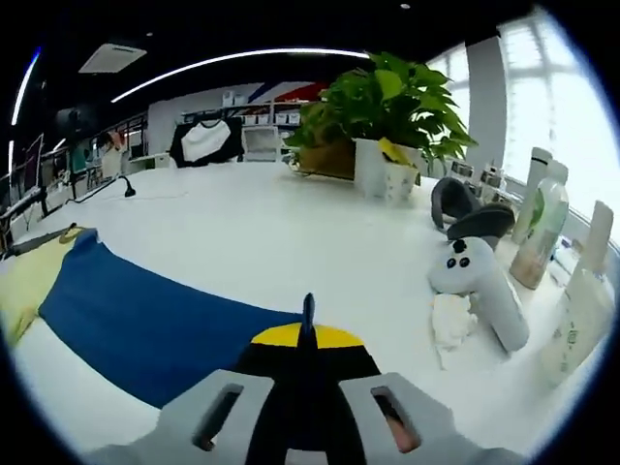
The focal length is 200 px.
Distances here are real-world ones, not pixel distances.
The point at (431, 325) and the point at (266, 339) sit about twelve centimetres from each other.
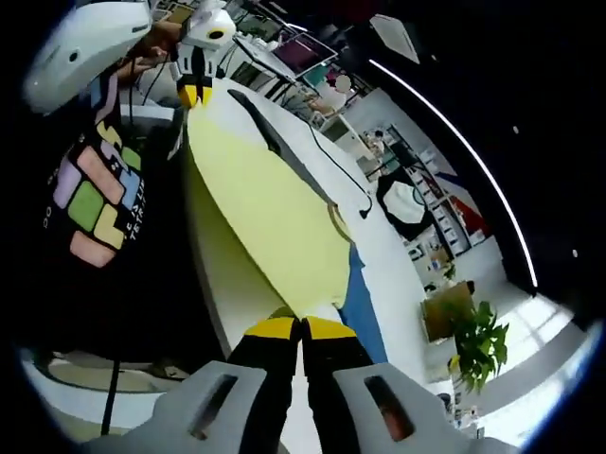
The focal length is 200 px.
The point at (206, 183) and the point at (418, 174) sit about five hundred sixty-two centimetres from each other.
